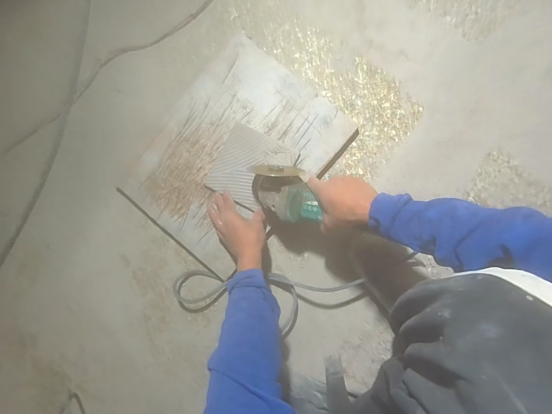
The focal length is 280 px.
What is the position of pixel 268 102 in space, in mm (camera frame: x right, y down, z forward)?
(-16, -218, 593)

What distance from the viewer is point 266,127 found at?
0.592 m

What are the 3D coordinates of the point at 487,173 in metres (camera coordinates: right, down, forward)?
(0.420, -0.066, 0.563)

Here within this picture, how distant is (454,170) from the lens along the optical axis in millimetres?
572

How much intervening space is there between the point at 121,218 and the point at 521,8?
0.937 meters

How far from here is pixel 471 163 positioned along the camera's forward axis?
56.9 centimetres

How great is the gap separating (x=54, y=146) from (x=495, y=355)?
83.4 cm

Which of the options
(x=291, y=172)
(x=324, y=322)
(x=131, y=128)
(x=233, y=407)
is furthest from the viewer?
(x=131, y=128)

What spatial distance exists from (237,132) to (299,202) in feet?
0.727

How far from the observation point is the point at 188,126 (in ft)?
2.012

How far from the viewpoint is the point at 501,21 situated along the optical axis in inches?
22.28

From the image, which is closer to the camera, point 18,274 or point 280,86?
point 280,86

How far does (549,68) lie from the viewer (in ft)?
1.823

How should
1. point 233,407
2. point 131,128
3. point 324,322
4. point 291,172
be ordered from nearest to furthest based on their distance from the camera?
point 233,407, point 291,172, point 324,322, point 131,128

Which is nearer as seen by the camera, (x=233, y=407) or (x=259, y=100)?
(x=233, y=407)

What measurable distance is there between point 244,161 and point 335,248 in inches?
10.16

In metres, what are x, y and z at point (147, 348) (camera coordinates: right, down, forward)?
(-0.276, 0.304, 0.611)

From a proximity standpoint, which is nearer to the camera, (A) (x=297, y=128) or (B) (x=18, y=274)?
(A) (x=297, y=128)

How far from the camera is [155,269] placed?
62.6 cm

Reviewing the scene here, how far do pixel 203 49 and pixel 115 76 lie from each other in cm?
22.0

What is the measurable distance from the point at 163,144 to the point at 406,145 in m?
0.514

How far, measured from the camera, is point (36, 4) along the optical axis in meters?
0.690

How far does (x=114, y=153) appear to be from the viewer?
0.637m
